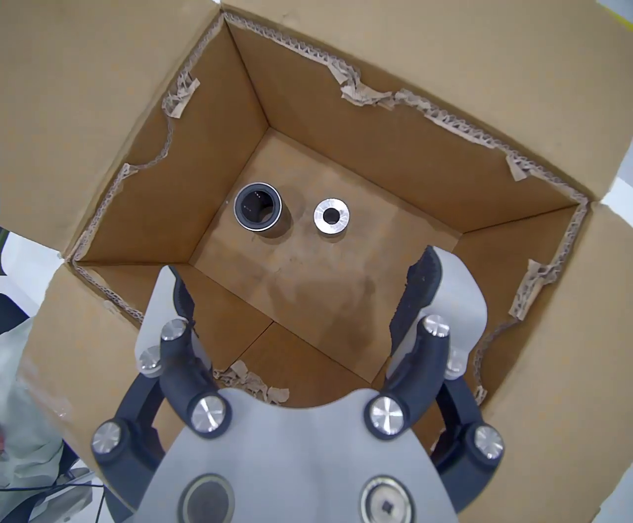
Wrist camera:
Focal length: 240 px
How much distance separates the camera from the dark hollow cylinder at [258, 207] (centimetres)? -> 27.8 centimetres
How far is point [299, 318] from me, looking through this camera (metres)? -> 0.297 metres
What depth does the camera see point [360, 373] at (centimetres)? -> 28.7 centimetres
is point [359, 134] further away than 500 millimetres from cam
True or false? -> False
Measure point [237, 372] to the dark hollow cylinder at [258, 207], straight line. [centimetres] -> 17.8 centimetres
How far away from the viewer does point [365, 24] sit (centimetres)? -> 14.9 centimetres
